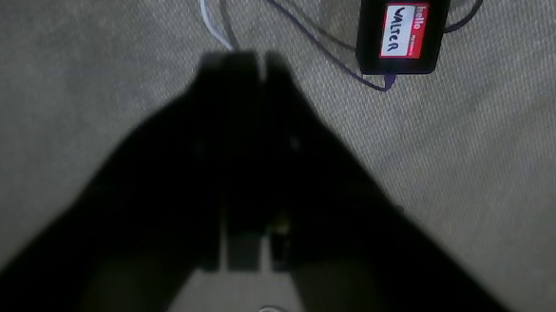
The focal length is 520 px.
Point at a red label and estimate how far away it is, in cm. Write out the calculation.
Position in the image: (405, 22)
Edges: (400, 57), (408, 4)
Size in the image = √((408 − 400)² + (57 − 4)²) = 54 px
Physical size ≈ 6.9 cm
Depth = focal length × physical size / size in the image = 520 × 6.9 / 54 = 66.4 cm
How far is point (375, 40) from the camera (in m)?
0.658
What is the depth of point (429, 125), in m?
0.853
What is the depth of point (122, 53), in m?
0.769
